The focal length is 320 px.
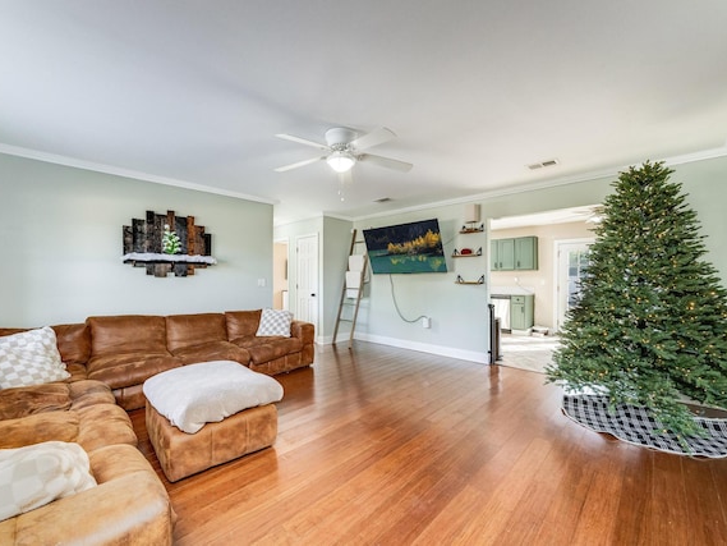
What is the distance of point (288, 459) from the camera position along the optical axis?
85.4 inches

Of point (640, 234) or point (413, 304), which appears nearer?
point (640, 234)

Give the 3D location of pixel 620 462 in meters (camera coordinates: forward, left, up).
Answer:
(2.25, -1.73, -1.28)

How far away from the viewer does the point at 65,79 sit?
1978 millimetres

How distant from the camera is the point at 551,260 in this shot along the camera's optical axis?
7026 millimetres

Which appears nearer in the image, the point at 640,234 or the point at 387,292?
the point at 640,234

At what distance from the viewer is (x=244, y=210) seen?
478cm

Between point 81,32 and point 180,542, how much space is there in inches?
102

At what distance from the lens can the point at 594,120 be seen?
2607 millimetres

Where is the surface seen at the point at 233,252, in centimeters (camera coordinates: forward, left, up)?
(465, 194, 30)

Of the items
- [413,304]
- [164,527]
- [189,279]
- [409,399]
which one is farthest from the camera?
[413,304]

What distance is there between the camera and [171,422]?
6.47ft

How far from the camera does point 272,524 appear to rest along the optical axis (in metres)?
1.60

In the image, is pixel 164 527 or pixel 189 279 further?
pixel 189 279

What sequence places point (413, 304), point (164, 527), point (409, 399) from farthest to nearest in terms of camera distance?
point (413, 304), point (409, 399), point (164, 527)

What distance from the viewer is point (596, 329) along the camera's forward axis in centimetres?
279

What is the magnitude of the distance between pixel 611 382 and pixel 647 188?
1.63 meters

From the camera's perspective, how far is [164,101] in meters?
2.24

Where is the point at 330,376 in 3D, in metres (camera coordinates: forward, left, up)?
(4.02, 0.43, -1.30)

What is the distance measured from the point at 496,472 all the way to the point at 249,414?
1.67 metres

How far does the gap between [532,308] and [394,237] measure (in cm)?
368

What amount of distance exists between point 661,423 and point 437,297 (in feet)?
10.3

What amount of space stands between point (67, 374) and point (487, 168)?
4.54 m
